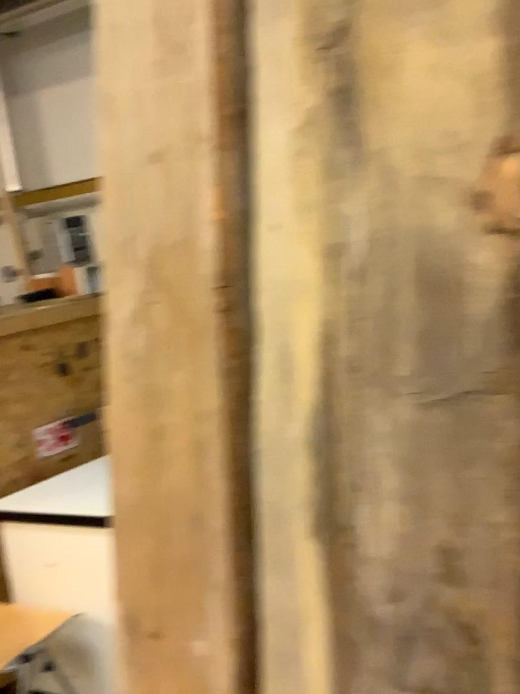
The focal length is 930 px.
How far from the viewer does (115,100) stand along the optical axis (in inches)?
36.4

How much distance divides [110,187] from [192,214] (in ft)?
0.45

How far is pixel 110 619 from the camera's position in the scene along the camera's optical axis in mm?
1006

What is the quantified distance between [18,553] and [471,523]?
110 inches

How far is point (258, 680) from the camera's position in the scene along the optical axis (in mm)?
770

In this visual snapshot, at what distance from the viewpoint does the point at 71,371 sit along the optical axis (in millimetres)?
3901

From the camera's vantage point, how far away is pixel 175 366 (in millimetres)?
872

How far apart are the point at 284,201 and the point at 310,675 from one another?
1.20 ft

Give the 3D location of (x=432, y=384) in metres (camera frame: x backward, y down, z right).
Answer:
(-0.63, 0.02, 0.12)

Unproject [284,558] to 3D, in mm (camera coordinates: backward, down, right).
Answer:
(-737, 165, 19)

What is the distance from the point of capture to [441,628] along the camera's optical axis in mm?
632

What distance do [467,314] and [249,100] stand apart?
269 millimetres

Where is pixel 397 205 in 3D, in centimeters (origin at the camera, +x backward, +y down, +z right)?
(-64, -10, 9)

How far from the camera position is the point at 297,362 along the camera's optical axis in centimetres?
72

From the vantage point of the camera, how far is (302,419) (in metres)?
0.72

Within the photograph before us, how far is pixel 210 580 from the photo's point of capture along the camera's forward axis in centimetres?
84

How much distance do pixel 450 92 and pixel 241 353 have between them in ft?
1.03

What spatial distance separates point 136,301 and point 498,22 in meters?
0.43
